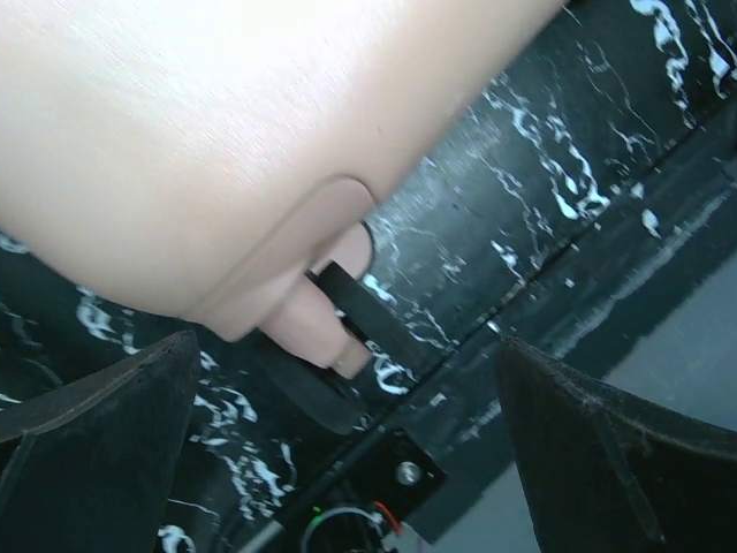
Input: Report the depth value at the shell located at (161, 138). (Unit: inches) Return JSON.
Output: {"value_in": 5.4}
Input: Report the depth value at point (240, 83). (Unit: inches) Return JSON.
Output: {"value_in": 5.5}
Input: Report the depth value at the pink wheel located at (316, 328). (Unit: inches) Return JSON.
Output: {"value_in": 7.2}
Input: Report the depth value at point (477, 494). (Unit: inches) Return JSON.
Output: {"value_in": 17.5}
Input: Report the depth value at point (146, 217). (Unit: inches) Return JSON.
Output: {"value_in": 5.5}
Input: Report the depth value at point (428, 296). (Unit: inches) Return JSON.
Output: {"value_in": 15.7}
